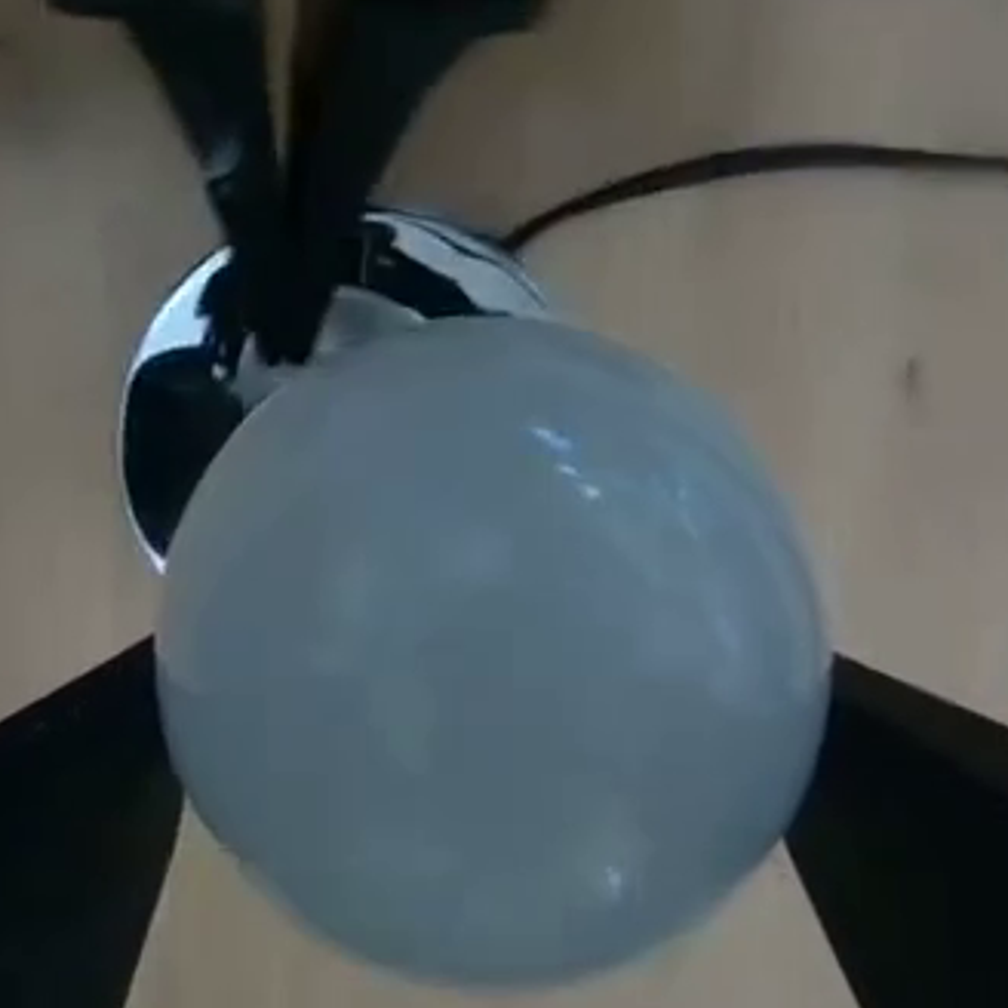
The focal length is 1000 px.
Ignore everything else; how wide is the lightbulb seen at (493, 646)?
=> 5.5 cm
